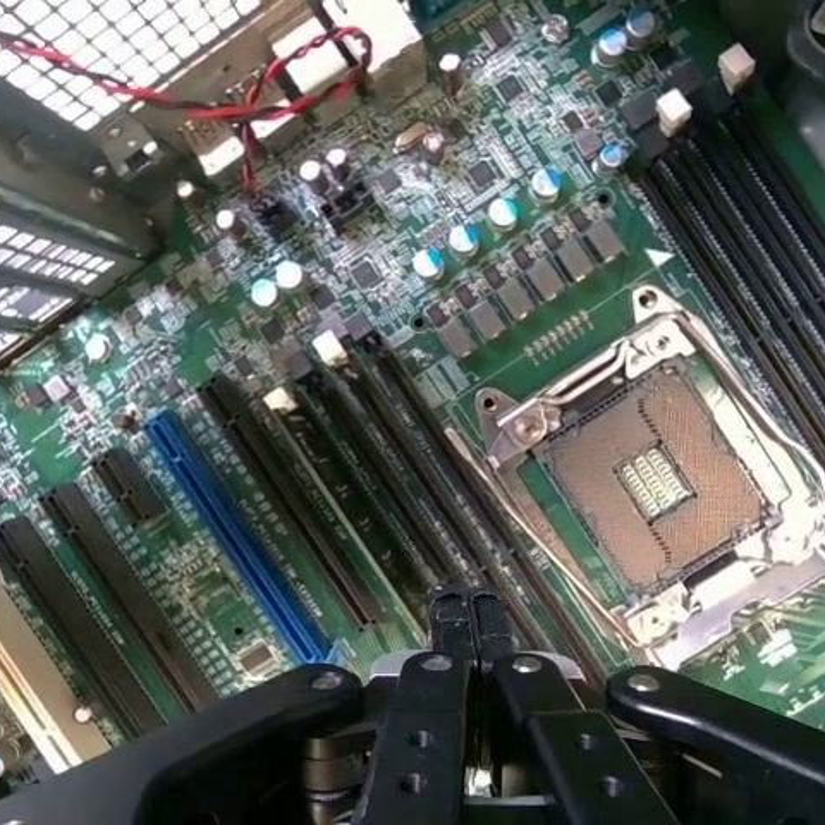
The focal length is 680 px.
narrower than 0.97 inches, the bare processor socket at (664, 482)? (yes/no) No.
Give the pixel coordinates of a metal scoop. I can't find the metal scoop in this picture.
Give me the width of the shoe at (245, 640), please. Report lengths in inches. I can't answer that: there isn't a shoe in the photo.
